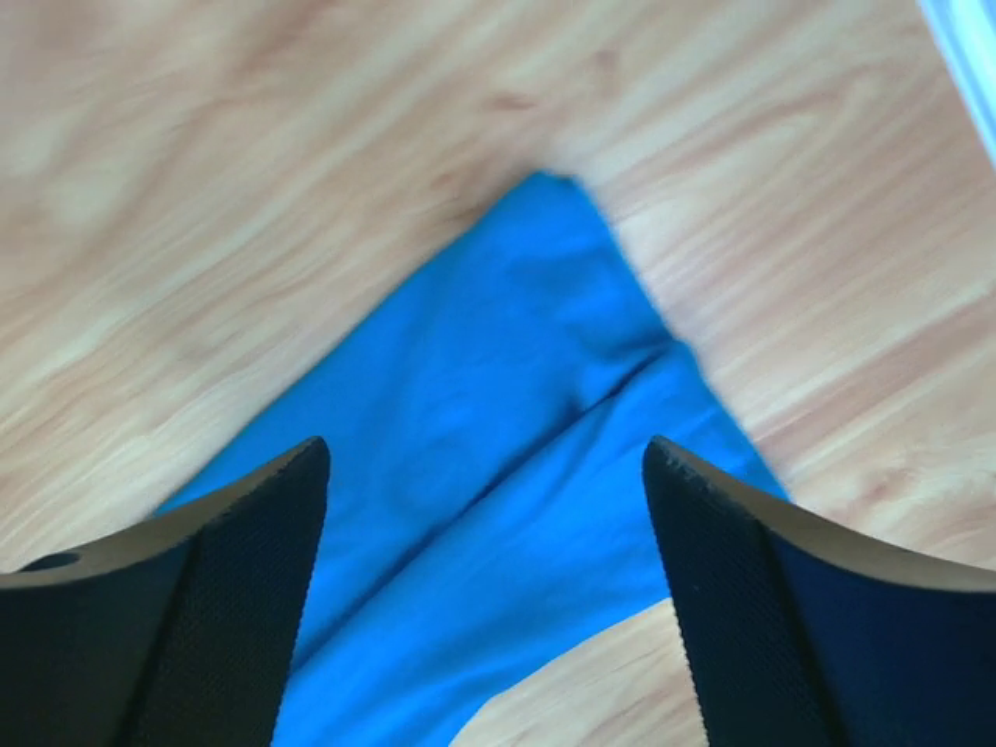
The distance between the lens and the blue cloth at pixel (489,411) is 258 millimetres.
